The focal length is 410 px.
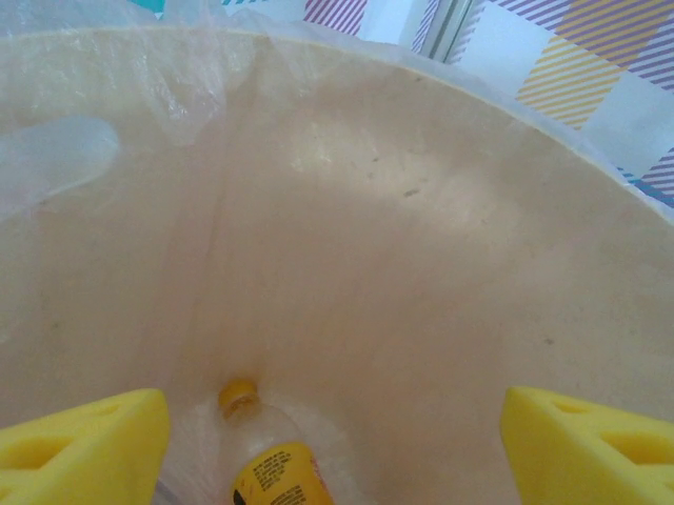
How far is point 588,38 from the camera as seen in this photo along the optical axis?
0.45 meters

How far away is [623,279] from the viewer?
152 mm

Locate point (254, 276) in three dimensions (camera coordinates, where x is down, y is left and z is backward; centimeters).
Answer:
(1.4, 4.6, -25.1)

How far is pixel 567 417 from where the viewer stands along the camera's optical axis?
0.240ft

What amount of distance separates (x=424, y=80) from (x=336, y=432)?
294 mm

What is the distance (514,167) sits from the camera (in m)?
0.17

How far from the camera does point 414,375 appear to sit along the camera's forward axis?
0.27m

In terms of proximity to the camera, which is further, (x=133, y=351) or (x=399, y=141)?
(x=133, y=351)

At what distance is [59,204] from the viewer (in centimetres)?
15.0

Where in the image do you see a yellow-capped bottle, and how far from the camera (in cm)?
[276,471], 26.5 cm

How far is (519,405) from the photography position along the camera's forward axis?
8.5cm

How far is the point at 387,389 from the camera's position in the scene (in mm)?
293

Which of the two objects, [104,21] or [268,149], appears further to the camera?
[268,149]

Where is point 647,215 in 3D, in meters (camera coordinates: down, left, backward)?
(-0.014, -0.112, -0.144)

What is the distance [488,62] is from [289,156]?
0.44 meters

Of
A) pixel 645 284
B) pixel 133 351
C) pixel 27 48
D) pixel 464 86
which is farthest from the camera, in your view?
pixel 133 351

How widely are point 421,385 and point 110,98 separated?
22.7cm

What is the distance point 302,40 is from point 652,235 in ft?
0.48
